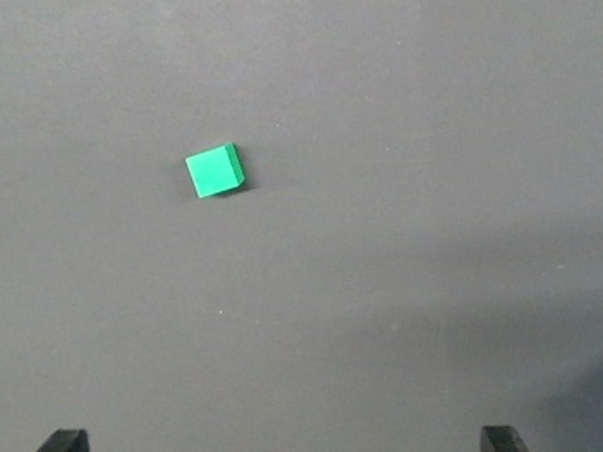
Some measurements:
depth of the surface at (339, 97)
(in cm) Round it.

It's 57 cm away.

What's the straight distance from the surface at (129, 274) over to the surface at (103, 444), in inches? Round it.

Just about 7 in.

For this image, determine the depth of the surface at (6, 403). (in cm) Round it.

65 cm, roughly.

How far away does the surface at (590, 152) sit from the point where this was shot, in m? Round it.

The surface at (590, 152) sits about 0.56 m away.

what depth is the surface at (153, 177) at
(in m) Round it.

About 0.60 m.

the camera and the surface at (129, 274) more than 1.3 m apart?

Nope.

